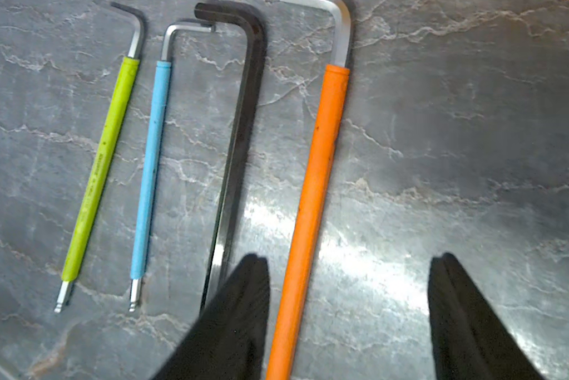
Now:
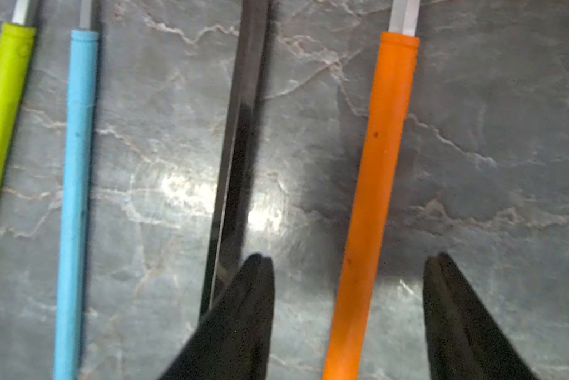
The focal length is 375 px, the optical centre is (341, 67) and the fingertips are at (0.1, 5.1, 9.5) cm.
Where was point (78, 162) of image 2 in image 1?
[154, 141]
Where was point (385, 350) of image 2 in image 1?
[326, 282]
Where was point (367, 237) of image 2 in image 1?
[311, 196]
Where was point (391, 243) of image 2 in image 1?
[332, 206]
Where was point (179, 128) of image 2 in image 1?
[210, 122]
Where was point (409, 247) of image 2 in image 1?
[344, 209]
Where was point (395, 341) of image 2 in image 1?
[333, 277]
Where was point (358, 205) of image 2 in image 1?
[307, 175]
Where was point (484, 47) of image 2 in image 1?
[395, 75]
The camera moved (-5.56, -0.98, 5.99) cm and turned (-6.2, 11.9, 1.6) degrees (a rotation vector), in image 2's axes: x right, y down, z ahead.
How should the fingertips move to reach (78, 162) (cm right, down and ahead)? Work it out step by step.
Match in image 1: (154, 141)
Lens distortion: small, but non-square pixels can throw off triangulation
Depth ≈ 11.8 cm
Right of the camera ≈ -8.3 cm
Down from the camera ≈ 2.8 cm
Offset = (right, down, depth) - fingertips = (-8.3, 2.8, 11.8) - (0.1, 5.1, 9.5) = (-8.4, -2.3, 2.3) cm
Between the fingers? no
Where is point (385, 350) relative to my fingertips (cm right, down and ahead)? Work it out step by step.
Match in image 1: (326, 282)
Lens distortion: small
With the camera's turn undone = (326, 282) rotated by (6.2, -11.9, -1.6) degrees = (255, 237)
Shift in x = 255 - 385 = -130 px
Pixels from centre = 255 - 341 = -86 px
Depth = (focal length * move right - pixels from centre * move ahead) / shift = (375 * (-5.56) - (-86) * 5.99) / (-130) = (-2085 - (-515.14)) / (-130) = -1569.86 / (-130) = 12.1 cm
Right of the camera ≈ 1.4 cm
Down from the camera ≈ 8.5 cm
Offset = (right, down, depth) - fingertips = (1.4, 8.5, 12.1) - (0.1, 5.1, 9.5) = (1.3, 3.4, 2.6) cm
Between the fingers? no
